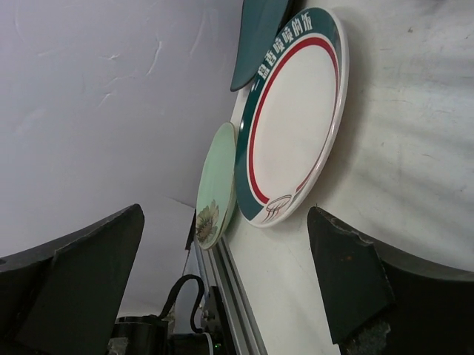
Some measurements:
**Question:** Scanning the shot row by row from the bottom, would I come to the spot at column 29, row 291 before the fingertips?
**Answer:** Yep.

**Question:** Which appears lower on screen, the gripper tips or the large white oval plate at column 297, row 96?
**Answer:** The gripper tips.

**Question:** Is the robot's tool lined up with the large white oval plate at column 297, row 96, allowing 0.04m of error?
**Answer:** Nope.

